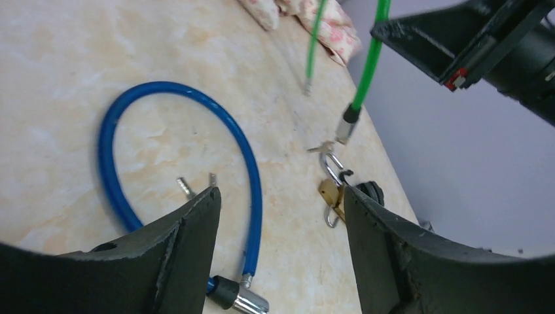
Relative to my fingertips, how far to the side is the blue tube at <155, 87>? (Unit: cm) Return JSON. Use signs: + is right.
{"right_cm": -13.0}
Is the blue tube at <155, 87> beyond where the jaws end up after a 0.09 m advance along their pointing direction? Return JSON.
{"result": true}
